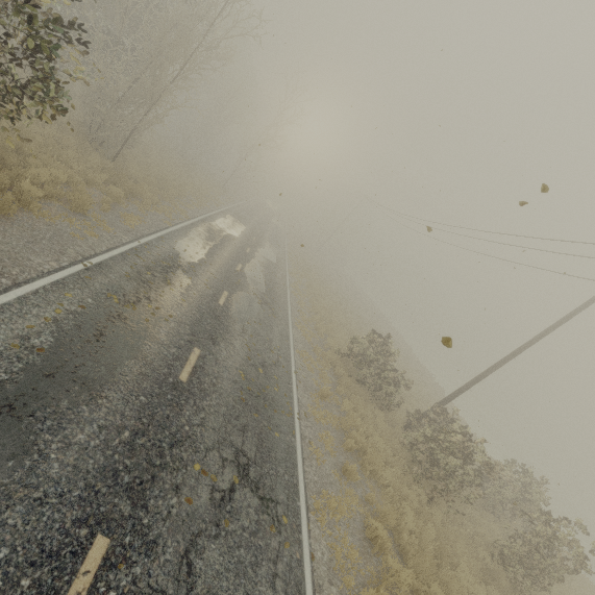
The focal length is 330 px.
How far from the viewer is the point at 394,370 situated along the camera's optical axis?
643 inches

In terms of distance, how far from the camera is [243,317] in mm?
12840

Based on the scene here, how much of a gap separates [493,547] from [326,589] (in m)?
9.27

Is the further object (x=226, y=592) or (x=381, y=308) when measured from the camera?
(x=381, y=308)

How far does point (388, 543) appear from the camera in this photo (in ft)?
27.1

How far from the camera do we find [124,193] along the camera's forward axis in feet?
48.4

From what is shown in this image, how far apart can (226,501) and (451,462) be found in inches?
358

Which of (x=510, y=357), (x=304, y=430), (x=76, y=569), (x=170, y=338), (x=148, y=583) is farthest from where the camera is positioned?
(x=510, y=357)

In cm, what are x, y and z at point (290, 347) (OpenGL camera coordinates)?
(-33, -208, -1418)

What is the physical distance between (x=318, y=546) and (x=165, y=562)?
3.66 m

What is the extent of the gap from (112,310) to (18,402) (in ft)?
10.8

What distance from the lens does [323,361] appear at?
16.0 m

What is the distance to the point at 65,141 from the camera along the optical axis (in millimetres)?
13611

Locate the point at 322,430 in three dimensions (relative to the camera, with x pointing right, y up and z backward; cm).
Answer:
(78, -427, -1098)

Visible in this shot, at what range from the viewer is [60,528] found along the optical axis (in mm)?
4001

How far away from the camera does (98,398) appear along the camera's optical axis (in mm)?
5682

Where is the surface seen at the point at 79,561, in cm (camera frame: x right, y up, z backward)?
(-252, -304, -391)

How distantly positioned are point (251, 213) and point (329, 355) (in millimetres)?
26618

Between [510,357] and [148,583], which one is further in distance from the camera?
[510,357]

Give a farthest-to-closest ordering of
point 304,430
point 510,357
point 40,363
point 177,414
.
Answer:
point 510,357 → point 304,430 → point 177,414 → point 40,363

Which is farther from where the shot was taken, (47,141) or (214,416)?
(47,141)
